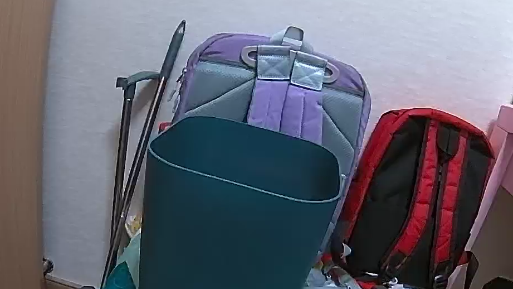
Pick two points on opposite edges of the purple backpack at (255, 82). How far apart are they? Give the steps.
Physical size ≈ 29.7 cm
Edge pixels: (190, 55), (364, 129)
Size in the image = sqrt((364 - 190)^2 + (129 - 55)^2) = 189 px
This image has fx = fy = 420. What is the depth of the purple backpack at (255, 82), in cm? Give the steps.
Depth = focal length * physical size / size in the image = 420 * 29.7 / 189 = 66.0 cm
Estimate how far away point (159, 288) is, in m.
0.483
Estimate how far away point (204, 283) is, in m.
0.458
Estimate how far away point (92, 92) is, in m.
0.829
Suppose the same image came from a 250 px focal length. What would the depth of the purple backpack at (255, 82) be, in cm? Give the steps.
Depth = focal length * physical size / size in the image = 250 * 29.7 / 189 = 39.3 cm
